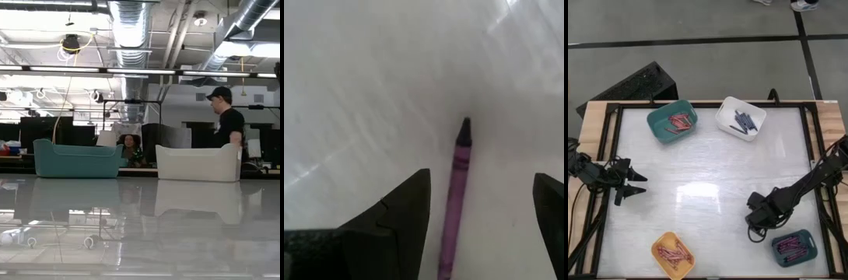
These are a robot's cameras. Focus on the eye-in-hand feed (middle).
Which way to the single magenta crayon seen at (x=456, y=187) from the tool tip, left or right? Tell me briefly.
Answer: Pretty sure it's left.
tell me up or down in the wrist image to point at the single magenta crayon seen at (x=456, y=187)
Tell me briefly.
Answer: Down, toward the single magenta crayon seen at (x=456, y=187).
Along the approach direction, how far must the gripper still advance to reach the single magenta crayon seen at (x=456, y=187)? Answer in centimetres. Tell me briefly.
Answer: The single magenta crayon seen at (x=456, y=187) is 1.5 cm ahead.
